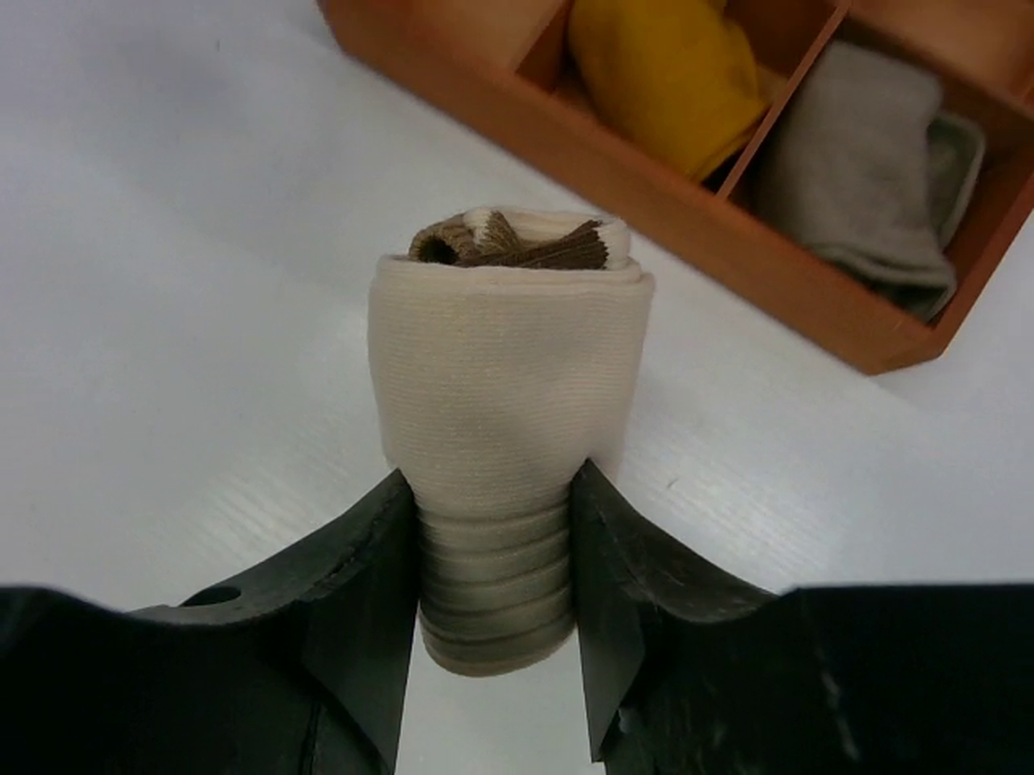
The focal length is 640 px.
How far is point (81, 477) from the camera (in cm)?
25.5
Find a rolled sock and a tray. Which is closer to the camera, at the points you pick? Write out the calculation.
Rolled sock: at (509, 356), depth ≈ 11.3 cm
Tray: at (760, 275), depth ≈ 22.9 cm
Comparison: 11.3 < 22.9
Closer to the camera: rolled sock
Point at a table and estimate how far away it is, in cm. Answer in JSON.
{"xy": [146, 242], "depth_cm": 26.2}
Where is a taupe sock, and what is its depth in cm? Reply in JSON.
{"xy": [857, 178], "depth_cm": 20.8}
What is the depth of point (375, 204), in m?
0.261
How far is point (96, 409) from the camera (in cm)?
25.7
